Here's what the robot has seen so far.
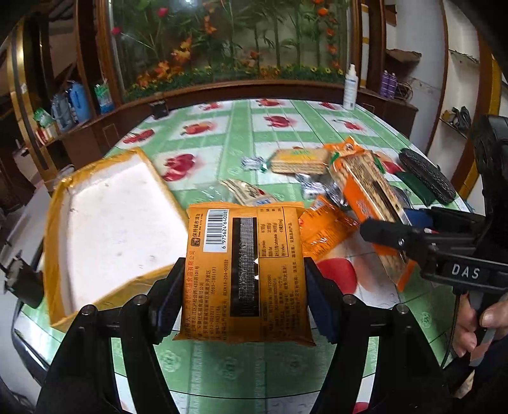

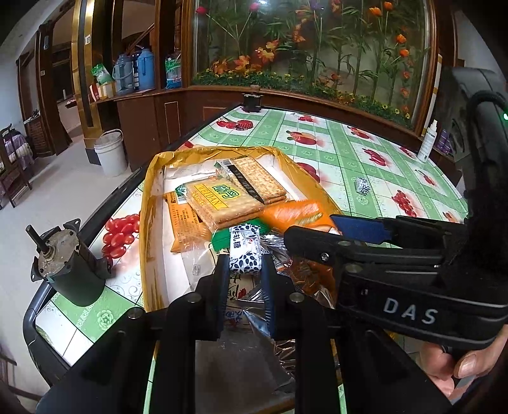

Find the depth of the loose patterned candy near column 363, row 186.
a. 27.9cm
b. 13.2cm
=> a
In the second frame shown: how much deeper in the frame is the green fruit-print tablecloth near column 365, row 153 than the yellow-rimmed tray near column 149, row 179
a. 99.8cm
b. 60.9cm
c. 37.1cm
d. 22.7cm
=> d
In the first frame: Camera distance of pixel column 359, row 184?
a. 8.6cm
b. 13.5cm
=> b
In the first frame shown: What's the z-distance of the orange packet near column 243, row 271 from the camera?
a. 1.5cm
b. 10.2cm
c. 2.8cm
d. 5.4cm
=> b
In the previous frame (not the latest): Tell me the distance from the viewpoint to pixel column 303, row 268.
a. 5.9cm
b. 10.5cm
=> b
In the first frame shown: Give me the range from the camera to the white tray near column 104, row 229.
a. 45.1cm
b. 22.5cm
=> b
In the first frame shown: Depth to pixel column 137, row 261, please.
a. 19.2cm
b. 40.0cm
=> a
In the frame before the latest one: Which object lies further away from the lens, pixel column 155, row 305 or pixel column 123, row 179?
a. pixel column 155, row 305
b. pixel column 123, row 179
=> b
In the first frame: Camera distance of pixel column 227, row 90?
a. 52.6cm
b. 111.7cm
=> b
